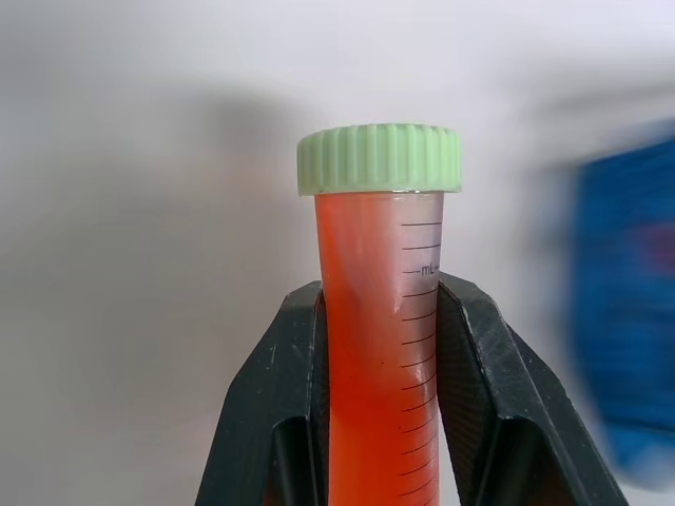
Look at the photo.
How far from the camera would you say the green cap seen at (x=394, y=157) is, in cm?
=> ~7.3 centimetres
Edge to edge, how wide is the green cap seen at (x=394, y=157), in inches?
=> ~0.5 inches
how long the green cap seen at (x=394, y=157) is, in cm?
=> ~3.1 centimetres
